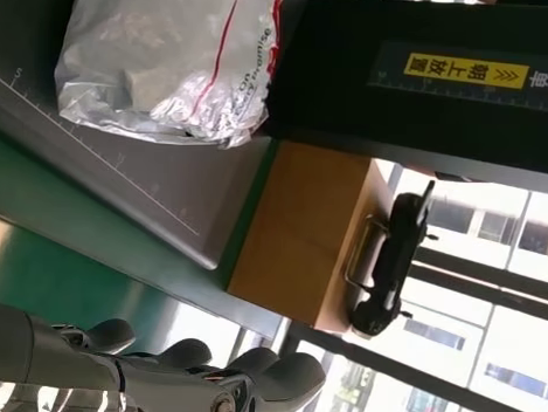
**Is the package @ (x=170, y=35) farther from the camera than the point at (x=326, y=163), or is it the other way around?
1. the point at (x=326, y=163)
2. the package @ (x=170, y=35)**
1

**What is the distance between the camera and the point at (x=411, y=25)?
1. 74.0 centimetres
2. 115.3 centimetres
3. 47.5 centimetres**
3

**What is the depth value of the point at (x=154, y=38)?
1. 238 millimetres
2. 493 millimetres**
1

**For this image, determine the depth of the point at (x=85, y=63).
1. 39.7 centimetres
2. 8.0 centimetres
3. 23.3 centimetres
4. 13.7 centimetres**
3

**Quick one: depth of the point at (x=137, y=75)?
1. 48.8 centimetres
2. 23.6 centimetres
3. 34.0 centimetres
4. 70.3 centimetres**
2

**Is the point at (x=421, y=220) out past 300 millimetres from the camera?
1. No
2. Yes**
2

